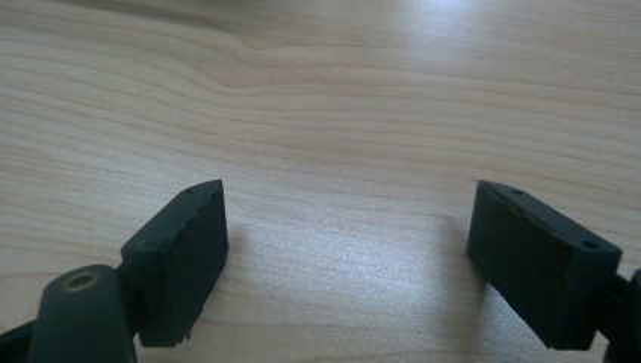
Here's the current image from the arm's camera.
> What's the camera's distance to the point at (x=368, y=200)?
11.2 cm.
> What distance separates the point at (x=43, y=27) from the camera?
15.6 cm.
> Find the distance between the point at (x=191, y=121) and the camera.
12.8 cm.
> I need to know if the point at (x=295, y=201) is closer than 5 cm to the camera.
No.
